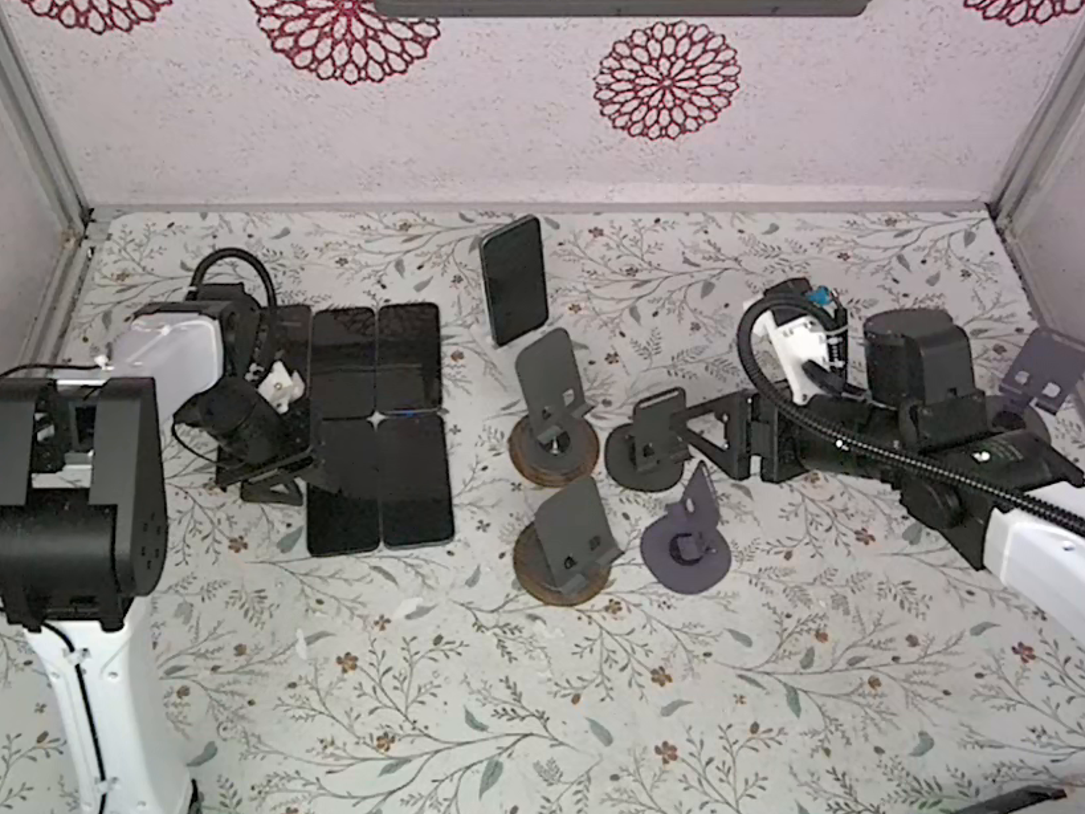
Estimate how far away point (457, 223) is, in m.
1.24
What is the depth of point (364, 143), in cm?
121.2
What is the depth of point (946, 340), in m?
0.63
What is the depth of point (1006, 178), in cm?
124.3
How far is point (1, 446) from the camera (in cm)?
55.9
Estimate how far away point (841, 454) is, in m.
0.70
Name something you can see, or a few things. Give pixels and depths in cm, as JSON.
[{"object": "rear black phone", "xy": [513, 261], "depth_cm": 100.5}, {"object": "blue case phone", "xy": [407, 350], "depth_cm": 110.1}, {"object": "wooden round stand", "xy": [566, 553], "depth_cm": 87.5}, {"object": "grey stand", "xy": [649, 454], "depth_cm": 96.3}, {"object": "grey round stand", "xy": [1041, 373], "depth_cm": 98.2}]
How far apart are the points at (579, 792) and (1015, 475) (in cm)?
44.5
